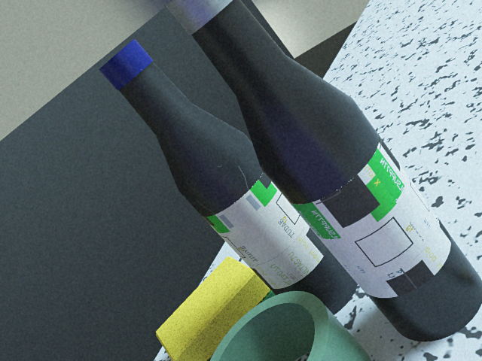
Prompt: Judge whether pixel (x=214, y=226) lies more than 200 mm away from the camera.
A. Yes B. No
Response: A

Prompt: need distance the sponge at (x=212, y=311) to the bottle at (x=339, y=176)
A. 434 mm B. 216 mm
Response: B

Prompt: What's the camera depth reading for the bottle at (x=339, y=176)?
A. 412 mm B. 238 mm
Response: B

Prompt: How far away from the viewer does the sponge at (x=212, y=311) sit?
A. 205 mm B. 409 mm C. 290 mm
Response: B

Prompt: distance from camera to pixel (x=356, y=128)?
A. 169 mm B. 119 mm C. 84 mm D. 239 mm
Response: D

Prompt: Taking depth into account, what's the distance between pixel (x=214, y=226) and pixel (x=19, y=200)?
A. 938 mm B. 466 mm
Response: B

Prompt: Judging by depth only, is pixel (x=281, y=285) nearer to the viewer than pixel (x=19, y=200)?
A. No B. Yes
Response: B

